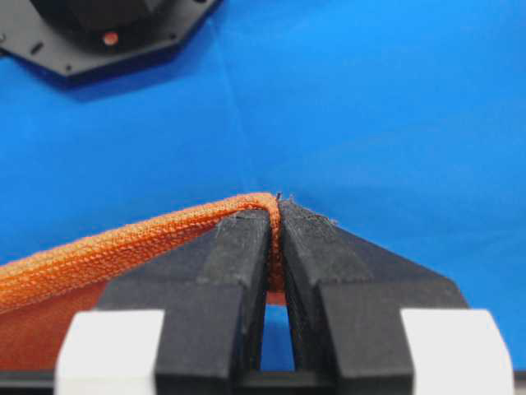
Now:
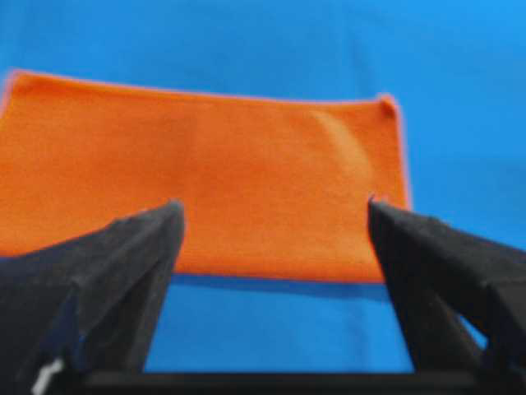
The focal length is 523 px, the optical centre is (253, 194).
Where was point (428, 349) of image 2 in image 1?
on the gripper
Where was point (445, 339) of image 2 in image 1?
on the gripper
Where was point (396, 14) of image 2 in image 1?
[314, 175]
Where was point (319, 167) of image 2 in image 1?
out of view
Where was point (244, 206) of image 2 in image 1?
out of view
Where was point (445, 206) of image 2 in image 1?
out of view
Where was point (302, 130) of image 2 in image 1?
out of view
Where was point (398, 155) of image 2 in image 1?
out of view
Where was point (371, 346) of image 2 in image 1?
out of view
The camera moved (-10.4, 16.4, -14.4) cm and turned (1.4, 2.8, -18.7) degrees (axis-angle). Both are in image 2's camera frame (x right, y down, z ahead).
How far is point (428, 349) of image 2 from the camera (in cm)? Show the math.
In image 1: it moves with the camera, so can't triangulate
Estimated depth ≈ 12.2 cm
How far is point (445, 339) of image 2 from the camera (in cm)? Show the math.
In image 1: it moves with the camera, so can't triangulate
Estimated depth ≈ 11.6 cm
